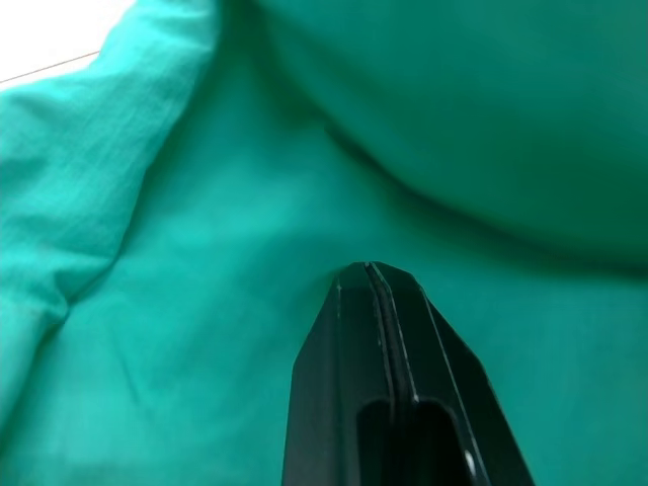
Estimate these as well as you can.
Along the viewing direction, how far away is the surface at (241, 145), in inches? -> Approx. 4.1 in
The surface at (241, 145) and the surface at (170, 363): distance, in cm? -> Approx. 5.6 cm
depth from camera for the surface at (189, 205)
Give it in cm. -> Approx. 10.1 cm
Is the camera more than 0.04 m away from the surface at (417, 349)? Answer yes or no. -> Yes
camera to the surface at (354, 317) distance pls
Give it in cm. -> Approx. 6.9 cm
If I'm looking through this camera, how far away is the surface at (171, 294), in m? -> Approx. 0.096 m
